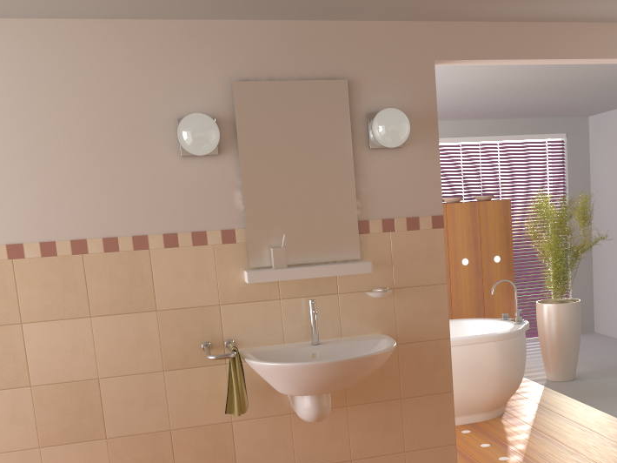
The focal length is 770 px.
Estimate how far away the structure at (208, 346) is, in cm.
327.8
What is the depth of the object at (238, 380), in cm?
330.9
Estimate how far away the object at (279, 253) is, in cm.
338.5
